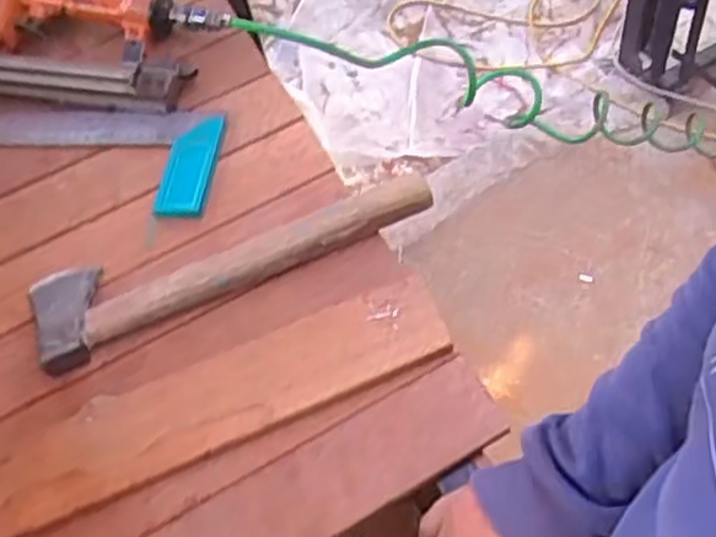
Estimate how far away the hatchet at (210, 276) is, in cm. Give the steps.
Edge pixels: (36, 344), (416, 174)
Real size: about 32.4 cm
Size in the image = sqrt((416 - 36)^2 + (344 - 174)^2) = 416 px
Focal length: about 820 px
Depth = focal length * real size / size in the image = 820 * 32.4 / 416 = 63.9 cm
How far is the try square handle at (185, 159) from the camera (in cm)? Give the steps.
Edge pixels: (206, 116), (177, 217)
Real size: about 8.8 cm
Size in the image = sqrt((206 - 177)^2 + (217 - 116)^2) = 105 px
Depth = focal length * real size / size in the image = 820 * 8.8 / 105 = 68.7 cm
